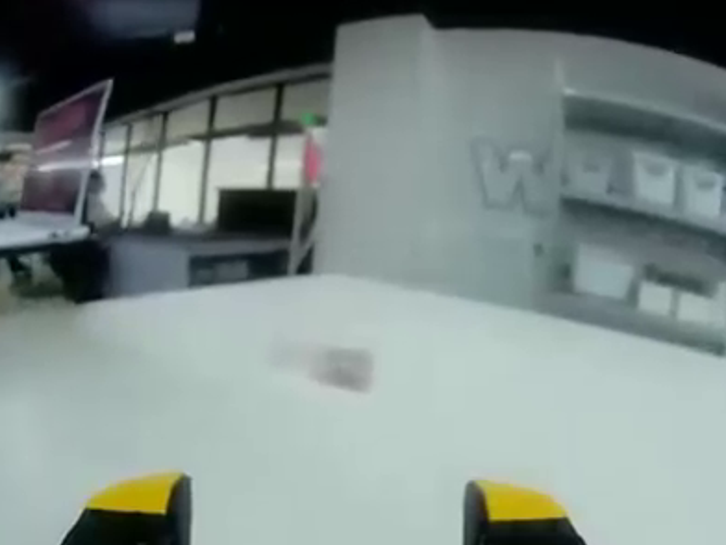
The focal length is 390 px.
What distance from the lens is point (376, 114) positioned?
2.79 metres

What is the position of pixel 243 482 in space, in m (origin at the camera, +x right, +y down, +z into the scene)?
(-0.075, 0.135, 0.219)

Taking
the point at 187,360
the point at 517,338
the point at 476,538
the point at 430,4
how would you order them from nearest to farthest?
the point at 476,538
the point at 187,360
the point at 517,338
the point at 430,4

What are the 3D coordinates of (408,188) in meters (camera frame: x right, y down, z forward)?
(0.335, -0.611, 2.804)

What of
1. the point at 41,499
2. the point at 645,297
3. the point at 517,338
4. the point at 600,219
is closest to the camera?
the point at 41,499

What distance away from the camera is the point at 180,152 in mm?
4268

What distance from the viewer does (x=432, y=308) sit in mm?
903

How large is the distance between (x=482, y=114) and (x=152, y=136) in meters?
4.03

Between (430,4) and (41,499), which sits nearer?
(41,499)

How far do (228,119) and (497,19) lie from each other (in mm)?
2969

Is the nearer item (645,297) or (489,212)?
(645,297)

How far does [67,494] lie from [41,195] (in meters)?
0.63

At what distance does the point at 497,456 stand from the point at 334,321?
16.44 inches

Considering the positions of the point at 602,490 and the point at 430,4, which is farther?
the point at 430,4

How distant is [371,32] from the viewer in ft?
8.97

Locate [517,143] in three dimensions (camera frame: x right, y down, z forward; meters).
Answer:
(1.109, -0.918, 2.544)

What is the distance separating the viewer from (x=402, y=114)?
274.7cm

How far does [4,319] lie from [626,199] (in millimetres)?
2400

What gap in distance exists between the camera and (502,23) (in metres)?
2.41

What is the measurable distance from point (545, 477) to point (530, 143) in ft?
8.87

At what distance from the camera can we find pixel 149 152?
4.41 meters

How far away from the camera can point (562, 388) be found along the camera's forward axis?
45.9 cm

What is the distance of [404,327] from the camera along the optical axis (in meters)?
0.69
